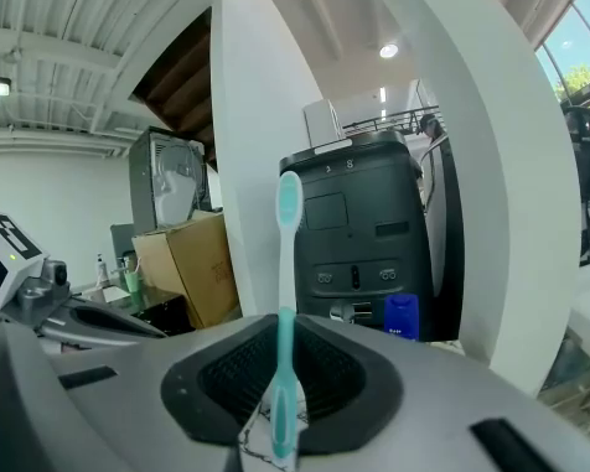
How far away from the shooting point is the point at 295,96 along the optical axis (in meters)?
1.516

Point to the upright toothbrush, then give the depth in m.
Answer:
(288, 323), 0.104 m

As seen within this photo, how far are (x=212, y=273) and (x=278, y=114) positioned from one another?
3.620ft

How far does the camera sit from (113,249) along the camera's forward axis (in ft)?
6.667

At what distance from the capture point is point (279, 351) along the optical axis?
103 millimetres

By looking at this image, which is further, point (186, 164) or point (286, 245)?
point (186, 164)

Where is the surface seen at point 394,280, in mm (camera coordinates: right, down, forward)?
(349, 158, 611)

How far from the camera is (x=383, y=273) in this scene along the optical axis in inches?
24.50

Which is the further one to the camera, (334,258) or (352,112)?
(352,112)

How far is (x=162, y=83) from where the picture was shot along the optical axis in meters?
1.298

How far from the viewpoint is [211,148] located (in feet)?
6.870

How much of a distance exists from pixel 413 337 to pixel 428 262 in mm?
473

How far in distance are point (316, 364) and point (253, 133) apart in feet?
3.321

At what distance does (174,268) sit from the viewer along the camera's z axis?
2.094 feet

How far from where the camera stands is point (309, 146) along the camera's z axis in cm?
166.3

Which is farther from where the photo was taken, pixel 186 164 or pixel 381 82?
pixel 381 82

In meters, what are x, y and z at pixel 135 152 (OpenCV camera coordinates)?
(-1.403, -0.720, 1.243)

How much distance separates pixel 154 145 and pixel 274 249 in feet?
4.211
